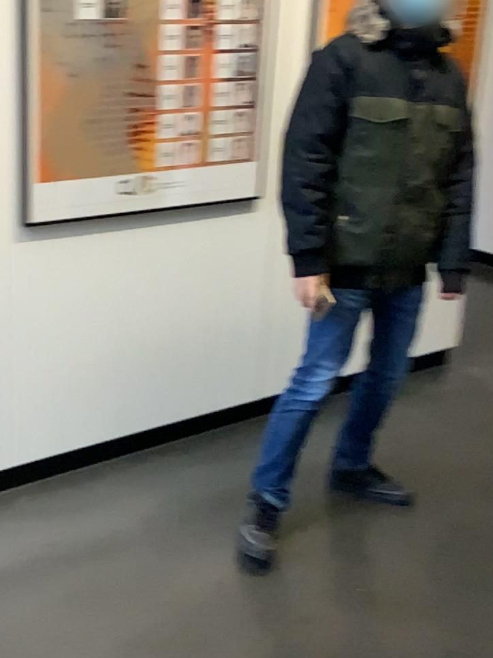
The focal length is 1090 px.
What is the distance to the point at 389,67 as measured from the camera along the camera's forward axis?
291 cm

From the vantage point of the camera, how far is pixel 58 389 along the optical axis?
3409 millimetres

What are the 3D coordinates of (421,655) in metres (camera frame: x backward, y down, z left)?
(-2.70, 0.80, -0.43)

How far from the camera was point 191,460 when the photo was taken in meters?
3.68

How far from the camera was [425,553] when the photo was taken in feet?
10.4

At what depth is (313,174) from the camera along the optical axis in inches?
116

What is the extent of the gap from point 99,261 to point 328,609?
4.15ft

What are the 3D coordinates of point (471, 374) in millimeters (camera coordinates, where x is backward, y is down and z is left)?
(-4568, 187, -934)

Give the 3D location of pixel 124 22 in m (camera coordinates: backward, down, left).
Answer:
(-3.15, -0.90, 0.36)

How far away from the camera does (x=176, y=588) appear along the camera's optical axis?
9.58 feet

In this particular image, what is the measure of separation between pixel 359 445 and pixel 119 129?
3.99ft

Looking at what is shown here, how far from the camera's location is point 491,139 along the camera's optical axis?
15.1 feet

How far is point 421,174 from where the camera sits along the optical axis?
2960mm

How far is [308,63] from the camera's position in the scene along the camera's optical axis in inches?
117
